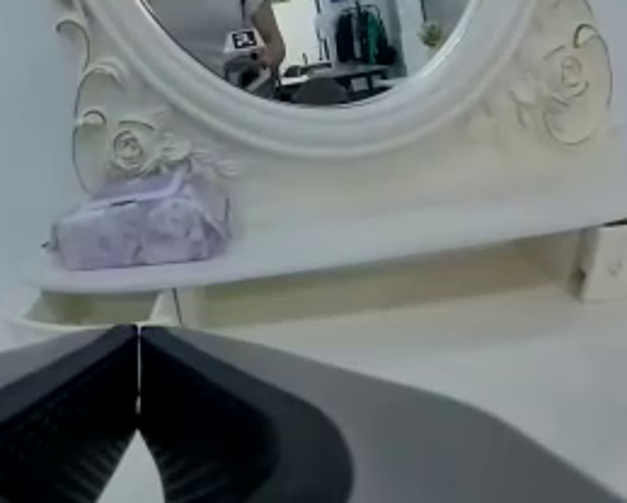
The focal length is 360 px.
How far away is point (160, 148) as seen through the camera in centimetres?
36.5

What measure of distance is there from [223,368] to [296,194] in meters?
0.341

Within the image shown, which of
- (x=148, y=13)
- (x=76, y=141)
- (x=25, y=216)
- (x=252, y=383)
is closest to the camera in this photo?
(x=252, y=383)

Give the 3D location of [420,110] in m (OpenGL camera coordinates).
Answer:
(0.116, 0.137, -0.381)

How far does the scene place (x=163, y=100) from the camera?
341 mm

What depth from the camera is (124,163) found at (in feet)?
1.150

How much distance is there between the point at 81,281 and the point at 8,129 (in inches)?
10.66

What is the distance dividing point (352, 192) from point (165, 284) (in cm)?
22.5

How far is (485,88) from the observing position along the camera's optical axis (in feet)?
1.252

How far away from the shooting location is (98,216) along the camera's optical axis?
0.286 meters

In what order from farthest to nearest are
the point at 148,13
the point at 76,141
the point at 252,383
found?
the point at 76,141 → the point at 148,13 → the point at 252,383

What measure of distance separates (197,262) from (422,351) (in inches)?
8.37

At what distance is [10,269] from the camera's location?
1.508ft

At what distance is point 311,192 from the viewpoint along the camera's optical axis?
41.8 centimetres

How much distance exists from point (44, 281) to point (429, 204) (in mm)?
403

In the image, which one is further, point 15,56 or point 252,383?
point 15,56

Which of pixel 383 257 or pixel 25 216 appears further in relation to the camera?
pixel 25 216

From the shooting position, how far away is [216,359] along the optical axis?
93 mm

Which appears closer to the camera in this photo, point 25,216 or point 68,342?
point 68,342

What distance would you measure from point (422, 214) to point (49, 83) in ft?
1.494

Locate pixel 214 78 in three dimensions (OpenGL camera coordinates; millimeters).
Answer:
(-90, 172, -334)

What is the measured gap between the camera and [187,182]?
12.89 inches

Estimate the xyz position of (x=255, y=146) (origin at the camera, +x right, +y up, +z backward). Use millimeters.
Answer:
(-56, 107, -373)
